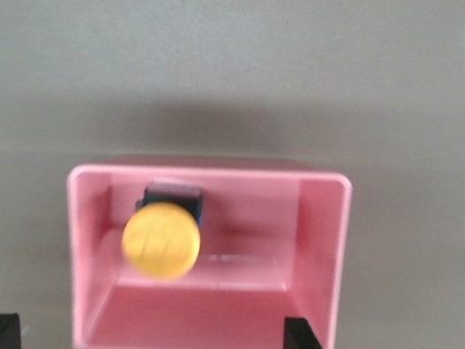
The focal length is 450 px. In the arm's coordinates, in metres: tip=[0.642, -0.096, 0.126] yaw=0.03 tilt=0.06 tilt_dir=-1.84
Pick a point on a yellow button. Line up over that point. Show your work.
Yellow button: at (160, 240)
Spot straight below the gripper: (165, 264)
Gap right in the image: about -0.002 m
Gap up in the image: about 0.012 m
Image right, in the arm's axes = (cos(yaw), sin(yaw)) = (cos(0.03), sin(0.03)) = (1.000, 0.030)
Image up, in the arm's axes = (-sin(yaw), cos(yaw)) = (-0.030, 1.000)
Move = gap right * image right + gap up * image up = -0.002 * (1.000, 0.030) + 0.012 * (-0.030, 1.000) = (-0.002, 0.012) m
New position = tip + move = (0.642, -0.096) + (-0.002, 0.012) = (0.640, -0.084) m
Length of the move = sqrt((-0.002)^2 + 0.012^2) = 0.012 m
Lined up before moving (within 0.02 m)? 0.012 < 0.02, so yes
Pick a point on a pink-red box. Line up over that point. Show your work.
Pink-red box: at (323, 257)
Spot straight below the gripper: (165, 264)
Gap right in the image: about 0.089 m
Gap up in the image: about -0.010 m
Image right, in the arm's axes = (cos(yaw), sin(yaw)) = (cos(0.03), sin(0.03)) = (1.000, 0.030)
Image up, in the arm's axes = (-sin(yaw), cos(yaw)) = (-0.030, 1.000)
Move = gap right * image right + gap up * image up = 0.089 * (1.000, 0.030) + (-0.010) * (-0.030, 1.000) = (0.089, -0.007) m
New position = tip + move = (0.642, -0.096) + (0.089, -0.007) = (0.731, -0.103) m
Length of the move = sqrt(0.089^2 + (-0.007)^2) = 0.089 m
Lined up before moving (within 0.02 m)? 0.089 >= 0.02, so no
